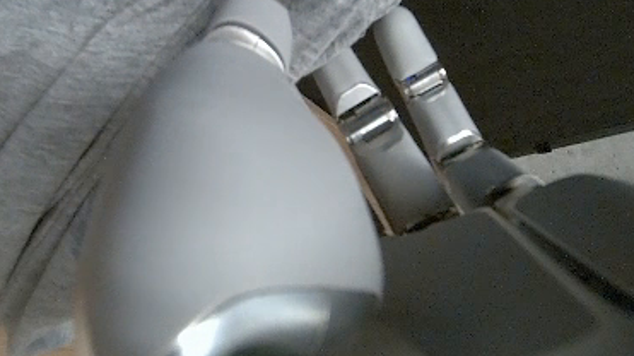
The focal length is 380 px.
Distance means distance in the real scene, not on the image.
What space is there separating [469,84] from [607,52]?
15.0cm

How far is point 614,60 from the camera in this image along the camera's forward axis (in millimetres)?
537

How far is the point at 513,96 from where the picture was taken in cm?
60.2

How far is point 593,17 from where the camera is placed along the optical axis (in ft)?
1.51

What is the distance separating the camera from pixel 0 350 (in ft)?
0.71

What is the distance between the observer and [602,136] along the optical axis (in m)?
0.75

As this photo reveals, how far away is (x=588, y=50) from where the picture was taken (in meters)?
0.51

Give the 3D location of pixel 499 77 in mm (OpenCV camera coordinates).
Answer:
(242, -127, 555)

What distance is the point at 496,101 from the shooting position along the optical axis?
0.61 metres

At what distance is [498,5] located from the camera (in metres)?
0.43

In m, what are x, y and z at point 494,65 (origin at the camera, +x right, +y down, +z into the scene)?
(0.227, -0.137, 0.532)

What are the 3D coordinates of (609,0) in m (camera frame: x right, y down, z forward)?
(0.300, -0.172, 0.440)

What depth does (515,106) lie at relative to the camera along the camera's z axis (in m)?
0.63
